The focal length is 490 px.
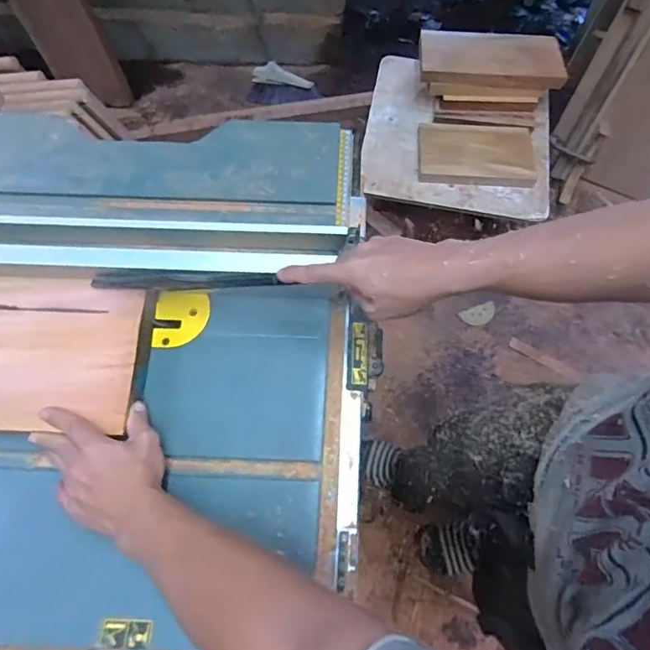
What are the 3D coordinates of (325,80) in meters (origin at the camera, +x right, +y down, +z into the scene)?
(0.003, -1.000, 1.871)

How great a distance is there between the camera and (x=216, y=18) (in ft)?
5.971

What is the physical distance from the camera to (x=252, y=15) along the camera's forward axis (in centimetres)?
172.1

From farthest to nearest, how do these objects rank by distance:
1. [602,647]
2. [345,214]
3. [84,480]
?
[345,214]
[84,480]
[602,647]

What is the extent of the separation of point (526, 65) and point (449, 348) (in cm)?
85.1

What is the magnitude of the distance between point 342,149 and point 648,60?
1.380m

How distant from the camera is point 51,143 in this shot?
0.750 m

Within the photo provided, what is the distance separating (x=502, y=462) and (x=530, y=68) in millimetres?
1067

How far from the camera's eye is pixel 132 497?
504 mm

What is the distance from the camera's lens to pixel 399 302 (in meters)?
0.450

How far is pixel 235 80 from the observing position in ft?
5.985

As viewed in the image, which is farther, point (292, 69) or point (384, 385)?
point (292, 69)

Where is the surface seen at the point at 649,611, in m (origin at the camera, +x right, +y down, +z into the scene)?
(0.180, 0.153, 0.293)

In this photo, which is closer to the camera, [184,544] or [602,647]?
[602,647]

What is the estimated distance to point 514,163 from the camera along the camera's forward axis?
124.5cm

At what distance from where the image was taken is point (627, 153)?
5.261 feet

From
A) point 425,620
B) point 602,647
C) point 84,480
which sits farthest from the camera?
point 425,620

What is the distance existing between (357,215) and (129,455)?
41.5 cm

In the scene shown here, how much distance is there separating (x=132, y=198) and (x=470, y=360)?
3.770 ft

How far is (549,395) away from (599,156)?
4.520 feet

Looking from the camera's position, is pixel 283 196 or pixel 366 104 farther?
pixel 366 104

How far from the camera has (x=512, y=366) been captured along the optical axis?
1556 mm

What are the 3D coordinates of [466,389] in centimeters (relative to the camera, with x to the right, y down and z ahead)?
(44.0, 18.2, 154.9)
